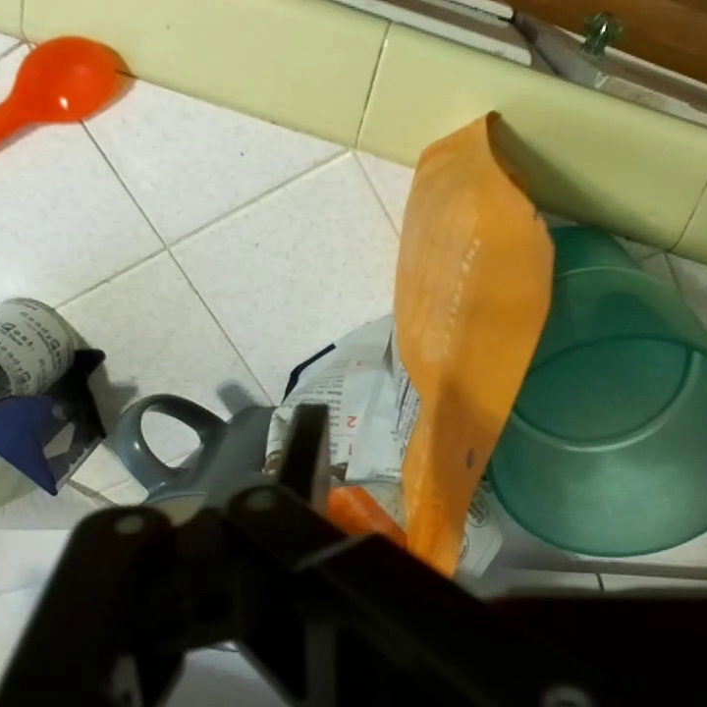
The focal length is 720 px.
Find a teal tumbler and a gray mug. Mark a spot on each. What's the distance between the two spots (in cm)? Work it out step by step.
Teal tumbler: at (604, 455), depth ≈ 29.1 cm
Gray mug: at (186, 487), depth ≈ 31.3 cm
Gap across the image ≈ 17.6 cm
Depth gap = 31.3 - 29.1 = 2.2 cm
Straight-line distance = √(gap across the image² + depth gap²) = √(17.6² + 2.2²) = 17.7 cm
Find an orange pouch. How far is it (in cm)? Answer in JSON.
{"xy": [478, 248], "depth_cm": 19.1}
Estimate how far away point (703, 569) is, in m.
0.42
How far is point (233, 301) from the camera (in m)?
0.37
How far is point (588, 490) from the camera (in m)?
0.27
